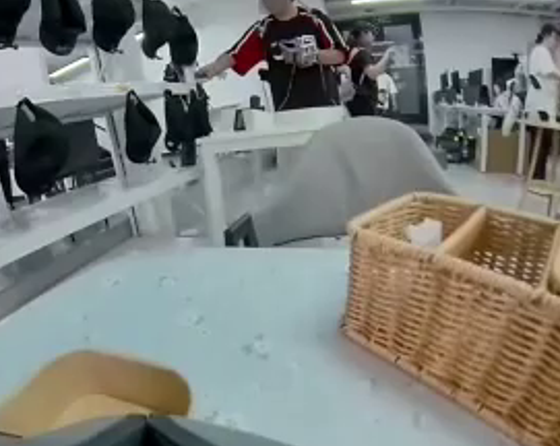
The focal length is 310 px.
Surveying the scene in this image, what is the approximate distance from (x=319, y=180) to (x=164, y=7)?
3.360 ft

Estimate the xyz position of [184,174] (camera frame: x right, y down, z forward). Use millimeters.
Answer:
(-430, -237, 1435)

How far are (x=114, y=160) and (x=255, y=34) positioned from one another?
1.170 metres

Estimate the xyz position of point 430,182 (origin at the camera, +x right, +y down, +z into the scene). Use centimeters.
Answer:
(33.4, -9.0, 72.9)

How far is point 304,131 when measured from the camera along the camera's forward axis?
4.164 ft

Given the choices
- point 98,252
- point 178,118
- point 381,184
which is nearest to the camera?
point 381,184

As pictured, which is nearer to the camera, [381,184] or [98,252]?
[381,184]

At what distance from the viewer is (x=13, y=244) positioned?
1.887 ft

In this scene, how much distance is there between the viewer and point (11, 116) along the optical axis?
2.157 ft

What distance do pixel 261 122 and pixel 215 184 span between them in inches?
13.66

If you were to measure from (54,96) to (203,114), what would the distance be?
35.14 inches

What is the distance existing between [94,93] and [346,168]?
2.556 ft

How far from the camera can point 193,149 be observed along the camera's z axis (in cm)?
143.3

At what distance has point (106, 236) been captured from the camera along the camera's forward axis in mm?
1728

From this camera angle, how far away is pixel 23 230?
0.667 metres

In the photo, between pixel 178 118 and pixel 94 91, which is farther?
pixel 178 118

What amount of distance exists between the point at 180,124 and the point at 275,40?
920mm

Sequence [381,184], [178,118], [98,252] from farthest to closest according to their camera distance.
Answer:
[98,252] > [178,118] > [381,184]

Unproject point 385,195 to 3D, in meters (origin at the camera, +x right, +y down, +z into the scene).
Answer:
(0.249, -0.066, 0.788)

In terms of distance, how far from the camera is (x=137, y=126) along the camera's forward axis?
1002mm

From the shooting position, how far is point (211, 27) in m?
4.273

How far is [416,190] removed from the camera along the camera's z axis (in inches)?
29.48
